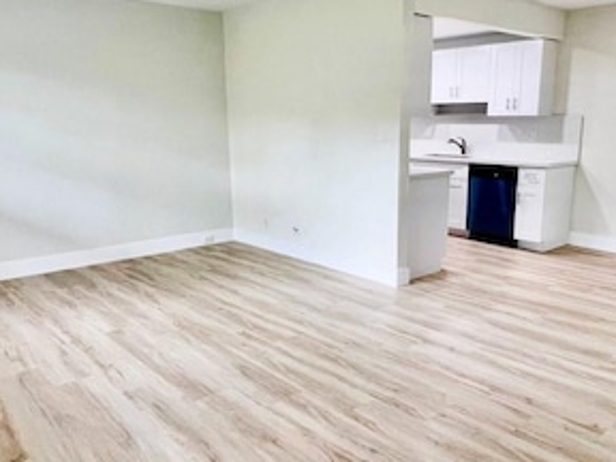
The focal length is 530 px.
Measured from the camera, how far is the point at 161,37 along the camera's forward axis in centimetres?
553

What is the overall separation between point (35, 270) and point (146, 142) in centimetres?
160

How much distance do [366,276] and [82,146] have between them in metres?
2.89

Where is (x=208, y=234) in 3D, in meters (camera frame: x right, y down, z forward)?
(-1.09, 0.07, 6.17)

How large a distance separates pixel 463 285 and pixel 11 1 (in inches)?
174

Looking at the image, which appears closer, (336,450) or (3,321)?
(336,450)

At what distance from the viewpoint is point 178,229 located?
234 inches

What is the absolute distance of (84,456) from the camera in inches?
90.3

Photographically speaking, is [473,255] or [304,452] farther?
[473,255]

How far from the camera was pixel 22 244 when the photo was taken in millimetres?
4992

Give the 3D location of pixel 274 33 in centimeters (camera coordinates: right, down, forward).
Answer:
(-28, -188, 529)

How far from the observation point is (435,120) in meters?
7.07

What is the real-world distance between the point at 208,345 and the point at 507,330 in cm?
197

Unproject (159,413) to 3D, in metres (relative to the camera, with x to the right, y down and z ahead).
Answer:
(-0.70, 0.89, 2.59)

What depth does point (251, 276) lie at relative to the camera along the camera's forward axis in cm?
487

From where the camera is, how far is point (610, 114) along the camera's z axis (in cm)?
530

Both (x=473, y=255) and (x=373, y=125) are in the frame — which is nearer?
(x=373, y=125)

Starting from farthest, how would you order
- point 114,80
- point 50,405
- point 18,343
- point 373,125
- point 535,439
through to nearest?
point 114,80
point 373,125
point 18,343
point 50,405
point 535,439

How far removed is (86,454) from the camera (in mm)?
2306

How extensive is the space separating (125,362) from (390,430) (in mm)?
1657

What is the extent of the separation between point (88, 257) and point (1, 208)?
86 cm

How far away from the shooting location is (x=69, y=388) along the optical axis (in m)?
2.88

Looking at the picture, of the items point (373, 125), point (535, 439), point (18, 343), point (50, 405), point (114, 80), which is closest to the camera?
point (535, 439)
